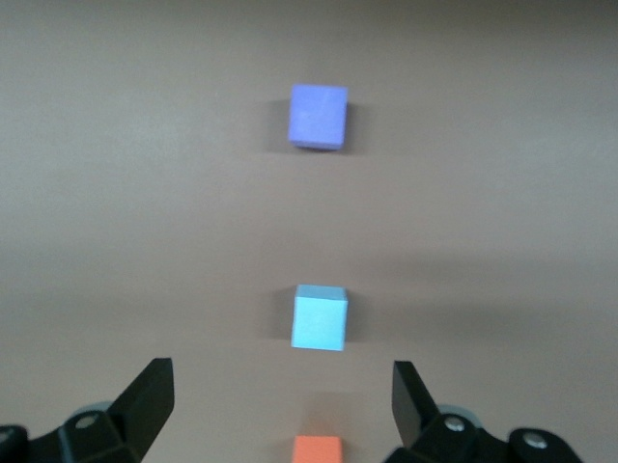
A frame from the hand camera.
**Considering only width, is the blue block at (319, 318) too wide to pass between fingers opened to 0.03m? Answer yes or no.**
Yes.

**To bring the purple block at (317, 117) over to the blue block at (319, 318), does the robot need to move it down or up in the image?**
Down.

